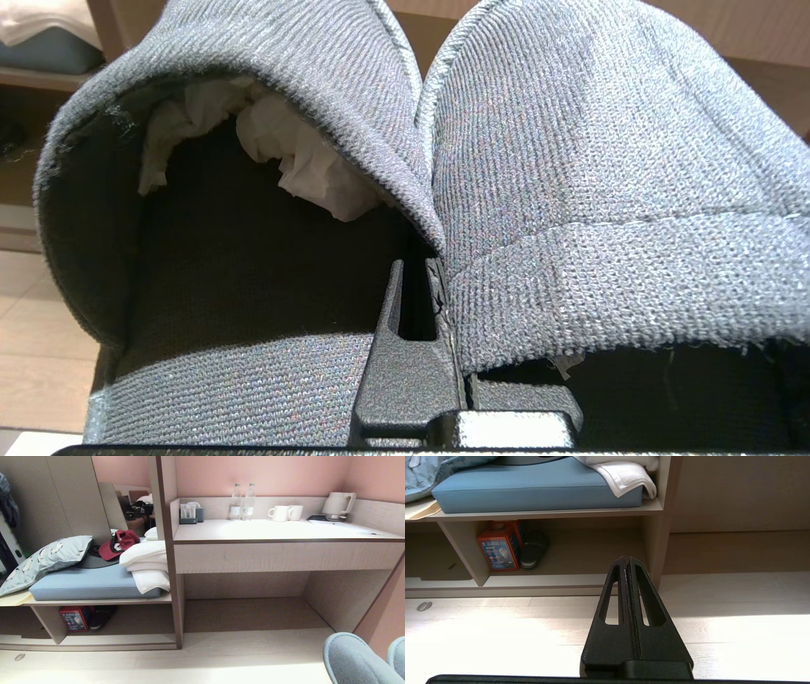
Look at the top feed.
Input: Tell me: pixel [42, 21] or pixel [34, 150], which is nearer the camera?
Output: Pixel [42, 21]
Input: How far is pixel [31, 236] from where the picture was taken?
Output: 90.8 centimeters
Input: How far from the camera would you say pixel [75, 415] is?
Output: 68.6 centimeters
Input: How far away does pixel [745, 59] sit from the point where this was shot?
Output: 64.0 centimeters
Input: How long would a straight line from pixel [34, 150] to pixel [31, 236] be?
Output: 32.2 centimeters
